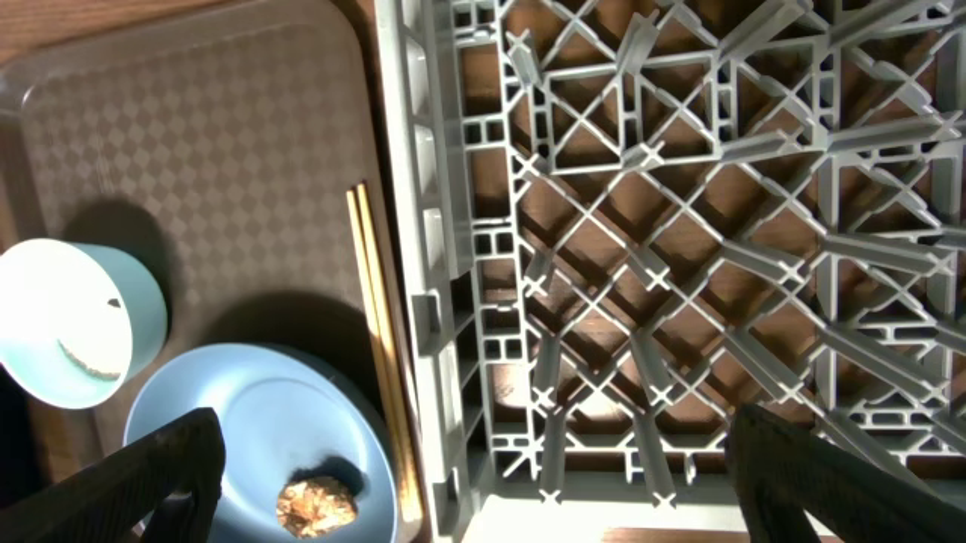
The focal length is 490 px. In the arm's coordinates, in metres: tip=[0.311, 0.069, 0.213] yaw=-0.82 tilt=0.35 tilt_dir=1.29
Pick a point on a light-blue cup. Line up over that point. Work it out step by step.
Light-blue cup: pixel (82, 300)
Spot straight below the gripper: (543, 280)
Offset right in the picture ≈ -0.346 m
Offset up in the picture ≈ -0.027 m
Picture right, in the arm's axes = (cos(yaw), sin(yaw)) = (cos(-0.82), sin(-0.82)) = (0.682, -0.731)
Picture up, in the arm's axes = (-sin(yaw), cos(yaw)) = (0.731, 0.682)
Move = offset right * picture right + offset up * picture up = -0.346 * (0.682, -0.731) + (-0.027) * (0.731, 0.682) = (-0.256, 0.235) m
Goal = tip + move = (0.311, 0.069) + (-0.256, 0.235) = (0.055, 0.304) m
Distance to move = sqrt((-0.256)^2 + 0.235^2) = 0.348 m
Already lined up (within 0.02 m)? 0.348 >= 0.02, so no
